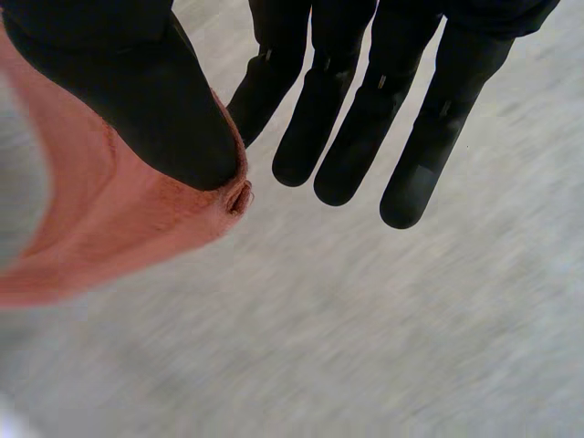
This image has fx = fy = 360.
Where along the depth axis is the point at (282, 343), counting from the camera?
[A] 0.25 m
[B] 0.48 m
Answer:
[B] 0.48 m
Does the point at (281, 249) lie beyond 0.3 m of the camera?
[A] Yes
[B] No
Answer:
[A] Yes
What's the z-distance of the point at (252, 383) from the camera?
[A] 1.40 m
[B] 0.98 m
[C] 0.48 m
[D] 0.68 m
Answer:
[C] 0.48 m
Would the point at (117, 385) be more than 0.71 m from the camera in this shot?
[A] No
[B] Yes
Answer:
[A] No
